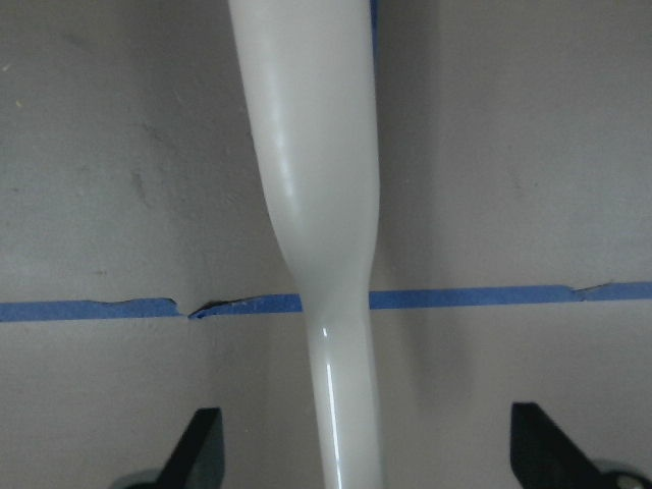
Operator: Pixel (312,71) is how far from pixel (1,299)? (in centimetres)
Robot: 17.8 centimetres or so.
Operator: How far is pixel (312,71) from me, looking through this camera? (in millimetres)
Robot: 138 millimetres or so.
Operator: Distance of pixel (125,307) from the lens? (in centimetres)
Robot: That's 21.9 centimetres.
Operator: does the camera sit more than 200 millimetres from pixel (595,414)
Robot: Yep.
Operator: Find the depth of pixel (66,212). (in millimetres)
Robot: Around 200 millimetres.
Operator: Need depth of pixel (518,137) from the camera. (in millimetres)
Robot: I'd say 201 millimetres.
